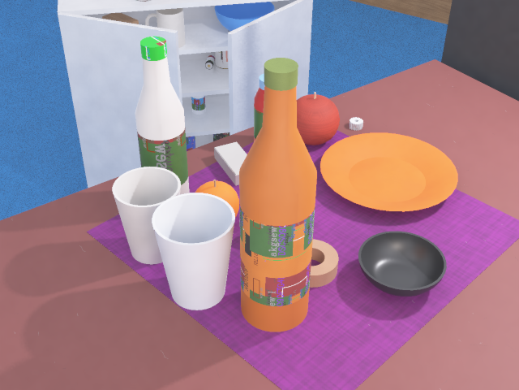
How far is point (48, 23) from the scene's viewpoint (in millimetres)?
3648

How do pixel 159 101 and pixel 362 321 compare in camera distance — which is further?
pixel 159 101

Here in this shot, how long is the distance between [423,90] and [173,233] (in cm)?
59.7

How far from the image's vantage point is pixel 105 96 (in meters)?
2.039

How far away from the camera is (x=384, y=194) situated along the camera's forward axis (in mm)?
962

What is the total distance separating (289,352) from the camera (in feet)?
2.454

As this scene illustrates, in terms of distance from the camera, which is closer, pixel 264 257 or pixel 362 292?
pixel 264 257

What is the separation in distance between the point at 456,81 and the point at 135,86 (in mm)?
1026

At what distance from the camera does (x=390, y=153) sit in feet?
3.405

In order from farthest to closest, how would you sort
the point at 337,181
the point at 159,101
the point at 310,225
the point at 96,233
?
1. the point at 337,181
2. the point at 96,233
3. the point at 159,101
4. the point at 310,225

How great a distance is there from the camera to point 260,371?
727mm

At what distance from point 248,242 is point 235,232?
0.194m

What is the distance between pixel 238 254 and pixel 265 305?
0.438ft

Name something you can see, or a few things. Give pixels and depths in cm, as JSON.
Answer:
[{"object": "bottle", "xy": [160, 114], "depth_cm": 84.5}, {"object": "plate", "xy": [388, 171], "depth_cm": 100.5}]

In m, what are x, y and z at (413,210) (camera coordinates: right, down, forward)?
(0.198, 0.019, 0.910)

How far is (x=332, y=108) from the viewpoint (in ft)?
3.386

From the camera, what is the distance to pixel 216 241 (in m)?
0.728

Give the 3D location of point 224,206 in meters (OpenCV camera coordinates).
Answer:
(-0.039, 0.013, 0.778)
